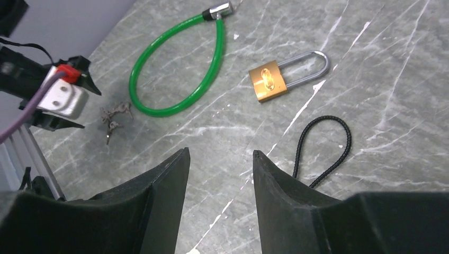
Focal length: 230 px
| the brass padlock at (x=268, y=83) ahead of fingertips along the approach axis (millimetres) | 187 |
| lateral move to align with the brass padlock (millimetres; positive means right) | 64 |
